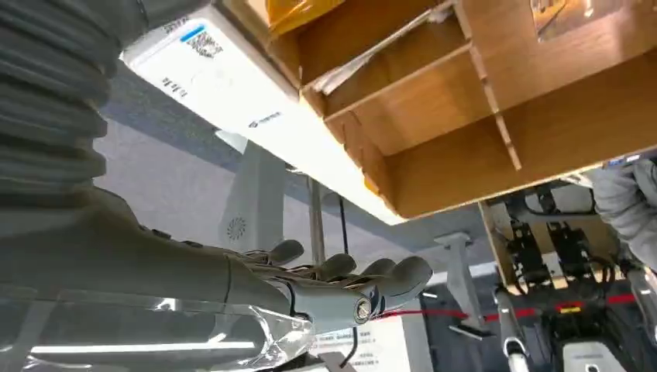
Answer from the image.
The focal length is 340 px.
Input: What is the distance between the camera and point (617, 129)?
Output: Its depth is about 0.208 meters.
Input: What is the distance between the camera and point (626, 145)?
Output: Its depth is about 0.204 meters.
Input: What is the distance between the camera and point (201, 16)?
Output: Its depth is about 0.215 meters.
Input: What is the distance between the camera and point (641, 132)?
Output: Its depth is about 0.201 meters.
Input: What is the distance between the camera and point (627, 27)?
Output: Its depth is about 0.204 meters.
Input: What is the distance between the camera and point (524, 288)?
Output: Its depth is about 1.773 meters.
